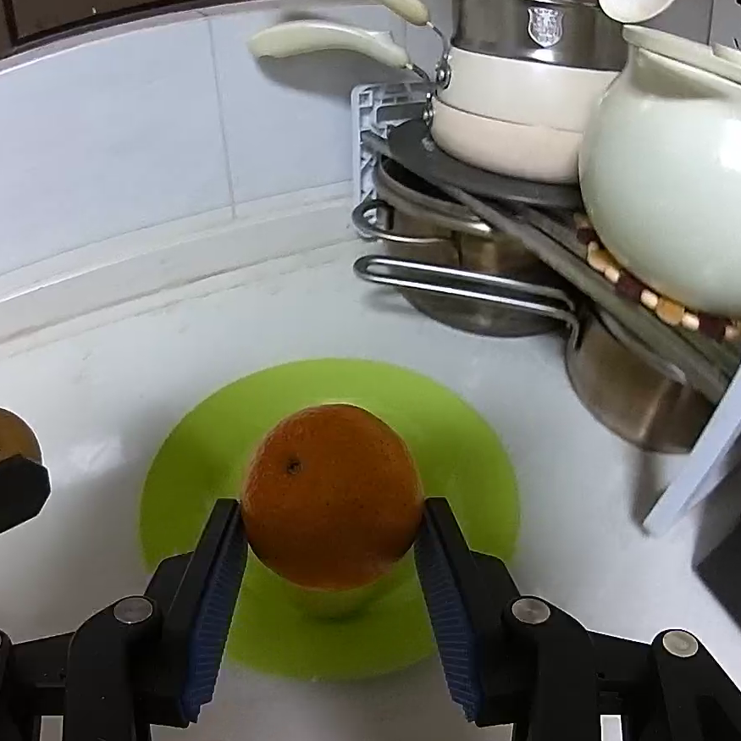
### Determine whether the brown fruit at [334, 500] is wider than 3 inches.
no

### Depth estimate for the brown fruit at [334, 500], please. Give it in inches. No need to be exact. Spell it out.
four inches

### how far away is the green plate at [197, 467] from the brown fruit at [334, 500]
Give it in inches. No need to be exact. Spell it out.
nine inches

